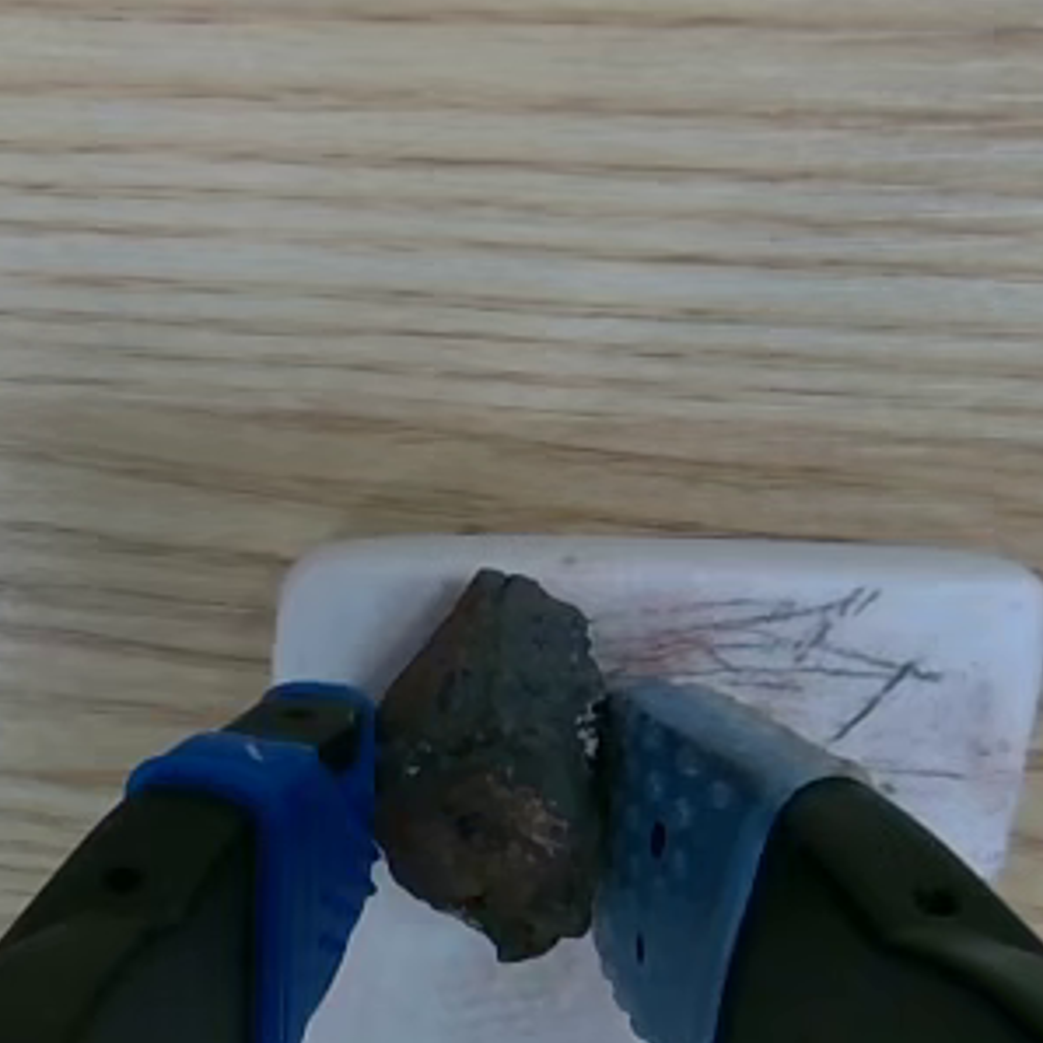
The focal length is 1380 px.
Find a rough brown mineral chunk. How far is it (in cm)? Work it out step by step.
Pixel: (484, 820)
Edge pixels: (379, 766), (593, 766)
Span in pixels = 593 - 379 = 214 px
Physical span ≈ 2.0 cm
Depth = focal length * physical span / span in pixels = 1380 * 2.0 / 214 = 12.9 cm
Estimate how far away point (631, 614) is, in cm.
11.3
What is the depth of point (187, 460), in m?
0.12
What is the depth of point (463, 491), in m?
0.12
